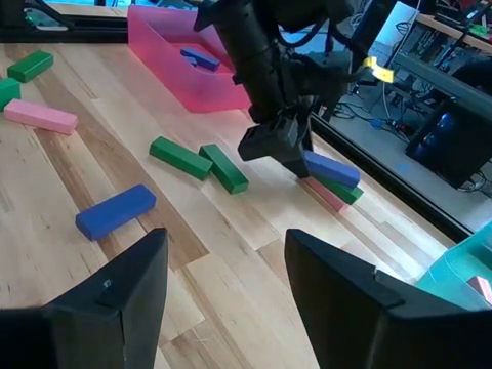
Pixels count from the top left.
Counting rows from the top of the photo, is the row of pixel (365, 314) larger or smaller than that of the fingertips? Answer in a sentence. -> The row number is larger for pixel (365, 314).
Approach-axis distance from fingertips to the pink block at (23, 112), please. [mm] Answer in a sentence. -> Along where the gripper points, the separation between its tips and the pink block at (23, 112) is 280 millimeters.
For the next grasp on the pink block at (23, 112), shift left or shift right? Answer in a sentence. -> For alignment with the pink block at (23, 112), the direction of travel is left.
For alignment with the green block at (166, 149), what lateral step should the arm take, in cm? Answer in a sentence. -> The sideways correction needed to align the end effector with the green block at (166, 149) is 5.6 centimeters left.
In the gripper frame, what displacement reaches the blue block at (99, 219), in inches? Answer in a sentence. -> In the end effector's own frame, reaching the blue block at (99, 219) takes a move of 4.0 inches left, 3.0 inches down and 6.5 inches forward.
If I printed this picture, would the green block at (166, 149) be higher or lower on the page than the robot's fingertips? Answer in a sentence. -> The green block at (166, 149) is higher in the picture.
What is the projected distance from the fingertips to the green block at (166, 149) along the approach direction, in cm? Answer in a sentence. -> Looking down the gripper's axis, the fingertips are behind the green block at (166, 149) by 28.4 centimeters.
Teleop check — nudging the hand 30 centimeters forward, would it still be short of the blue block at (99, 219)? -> no
